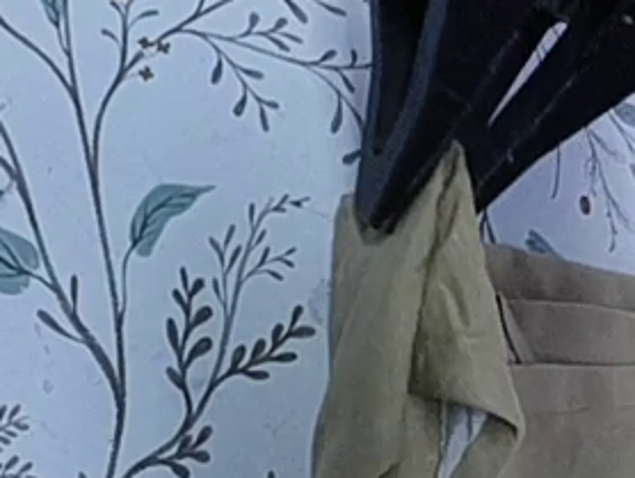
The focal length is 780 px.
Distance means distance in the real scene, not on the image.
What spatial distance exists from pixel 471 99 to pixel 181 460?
9.8cm

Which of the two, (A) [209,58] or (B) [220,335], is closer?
(B) [220,335]

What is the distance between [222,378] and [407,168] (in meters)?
0.065

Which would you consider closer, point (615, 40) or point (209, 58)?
point (615, 40)

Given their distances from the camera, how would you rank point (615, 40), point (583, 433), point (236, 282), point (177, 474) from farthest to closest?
point (583, 433), point (236, 282), point (177, 474), point (615, 40)

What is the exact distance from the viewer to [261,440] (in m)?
0.177

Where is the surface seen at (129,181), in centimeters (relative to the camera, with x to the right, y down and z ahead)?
(-4.6, -1.4, 18.8)

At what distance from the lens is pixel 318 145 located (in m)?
0.222

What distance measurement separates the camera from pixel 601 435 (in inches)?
8.57

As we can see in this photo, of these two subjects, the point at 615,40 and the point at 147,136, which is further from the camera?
the point at 147,136

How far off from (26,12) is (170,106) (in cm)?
4.7

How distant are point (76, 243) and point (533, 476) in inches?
5.25

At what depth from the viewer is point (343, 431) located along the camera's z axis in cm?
15.4

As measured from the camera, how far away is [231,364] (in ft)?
0.594

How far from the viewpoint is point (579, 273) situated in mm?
248

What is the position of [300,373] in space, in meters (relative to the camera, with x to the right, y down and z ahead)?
(-0.004, 0.033, 0.189)

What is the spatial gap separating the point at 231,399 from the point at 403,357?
0.049 metres

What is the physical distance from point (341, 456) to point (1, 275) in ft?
0.274

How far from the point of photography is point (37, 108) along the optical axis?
0.184 m

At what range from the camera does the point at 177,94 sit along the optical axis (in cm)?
20.5

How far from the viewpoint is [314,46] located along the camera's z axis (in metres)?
0.237

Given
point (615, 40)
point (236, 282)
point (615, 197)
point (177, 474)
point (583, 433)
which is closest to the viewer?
point (615, 40)

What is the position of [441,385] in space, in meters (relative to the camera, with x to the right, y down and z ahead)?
(0.024, 0.028, 0.146)
